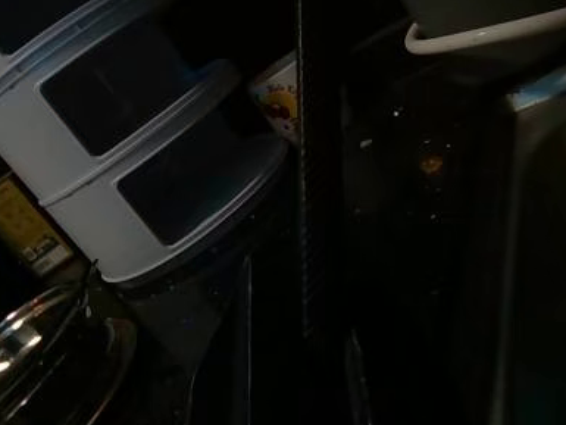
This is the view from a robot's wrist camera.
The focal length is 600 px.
### Need the closer of pixel [19, 50] and pixel [175, 194] to the camera.
Pixel [19, 50]

### Tell me how far it is between pixel [172, 161] and pixel [155, 24]. (Unit: centimetres)
About 12.6 centimetres

### How far away does pixel [155, 24] sit from the point where this was shot in centimetres?
About 52.5 centimetres

### Estimate depth: pixel [81, 37]. (Unit: centimetres)
About 47.3 centimetres

